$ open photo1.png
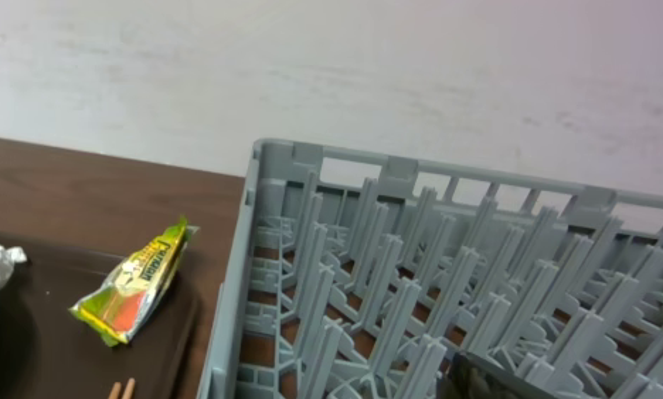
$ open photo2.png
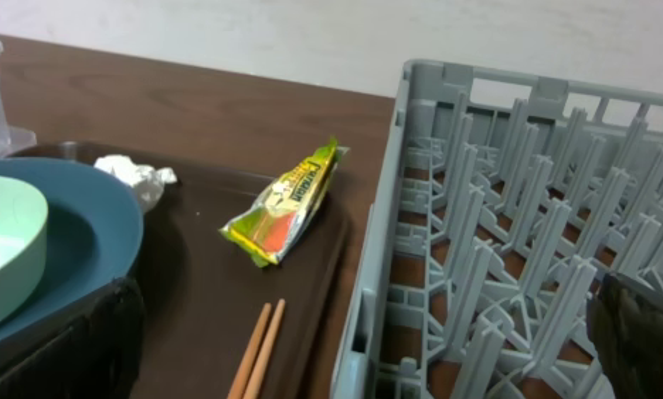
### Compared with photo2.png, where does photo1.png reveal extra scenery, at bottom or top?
Top

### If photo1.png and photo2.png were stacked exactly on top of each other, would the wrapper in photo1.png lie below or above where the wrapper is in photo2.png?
Below

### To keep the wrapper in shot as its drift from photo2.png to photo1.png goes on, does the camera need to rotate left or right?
Left

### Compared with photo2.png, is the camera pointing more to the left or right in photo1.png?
Right

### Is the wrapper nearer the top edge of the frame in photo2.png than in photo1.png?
Yes

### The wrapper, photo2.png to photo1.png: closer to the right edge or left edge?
Left edge

